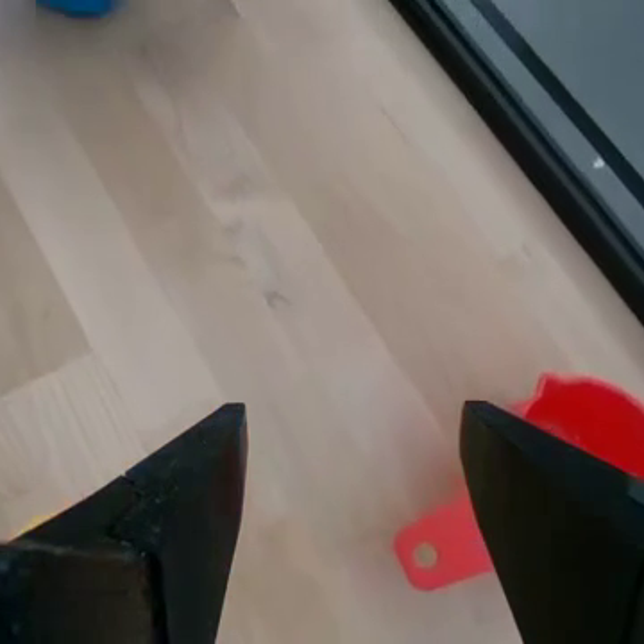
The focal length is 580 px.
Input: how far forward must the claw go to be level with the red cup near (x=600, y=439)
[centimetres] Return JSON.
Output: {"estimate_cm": 17}
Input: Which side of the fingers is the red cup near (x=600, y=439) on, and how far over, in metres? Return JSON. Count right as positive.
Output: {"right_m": 0.15}
